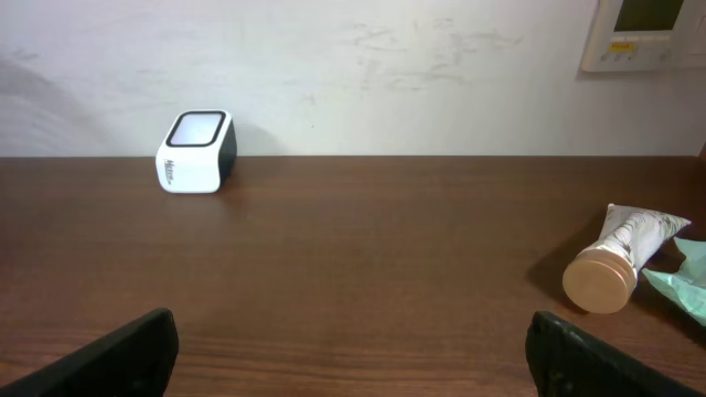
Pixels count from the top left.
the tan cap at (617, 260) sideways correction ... 0.216 m to the right.
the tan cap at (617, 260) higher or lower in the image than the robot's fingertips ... Higher.
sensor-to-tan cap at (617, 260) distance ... 0.288 m.
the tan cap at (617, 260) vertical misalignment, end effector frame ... 0.095 m down.
